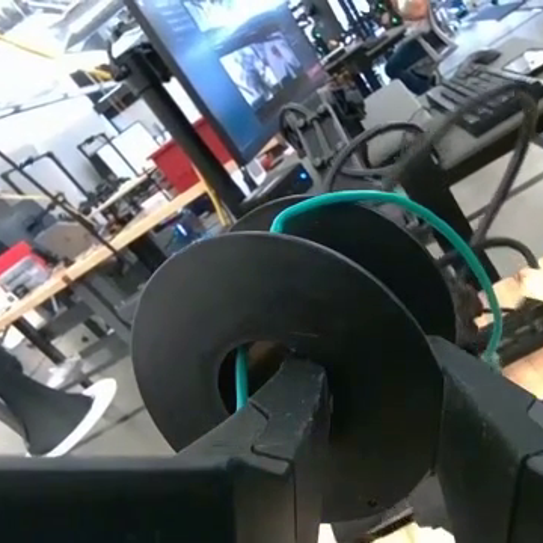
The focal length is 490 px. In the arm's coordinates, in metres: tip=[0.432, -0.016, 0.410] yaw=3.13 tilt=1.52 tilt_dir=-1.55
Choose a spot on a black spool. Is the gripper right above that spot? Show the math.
Black spool: pixel (371, 362)
Where the gripper would land: below the picture
Gap right in the picture ≈ 0.003 m
Gap up in the picture ≈ -0.019 m, after correcting for the viewing angle (in raw pixels, the point is above the landing spot)
Picture right, in the arm's axes = (cos(yaw), sin(yaw)) = (cos(3.13), sin(3.13)) = (-1.000, 0.012)
Picture up, in the arm's axes = (-sin(yaw), cos(yaw)) = (-0.012, -1.000)
Move = gap right × picture right + gap up × picture up = 0.003 × (-1.000, 0.012) + (-0.019) × (-0.012, -1.000) = (-0.003, 0.019) m
Target = tip + move = (0.432, -0.016) + (-0.003, 0.019) = (0.429, 0.003) m
Distance to move = √((-0.003)² + 0.019²) = 0.019 m
Lined up (within 0.02 m)? 0.019 < 0.02, so yes
